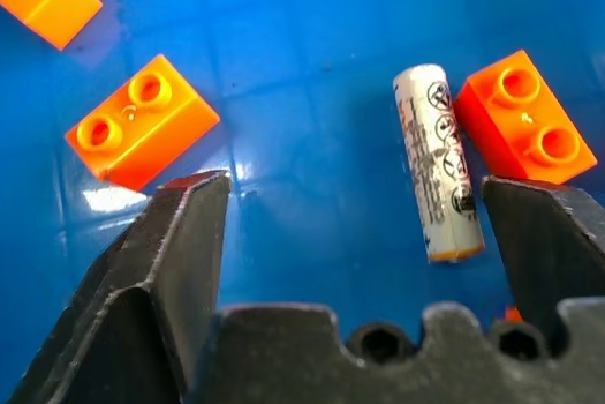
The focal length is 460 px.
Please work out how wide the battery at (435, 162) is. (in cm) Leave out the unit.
1.3

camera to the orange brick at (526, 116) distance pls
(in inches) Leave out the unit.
4.0

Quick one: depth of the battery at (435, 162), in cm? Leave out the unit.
10.7

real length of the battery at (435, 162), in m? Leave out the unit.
0.047

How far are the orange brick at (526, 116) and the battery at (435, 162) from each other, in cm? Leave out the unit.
2.2

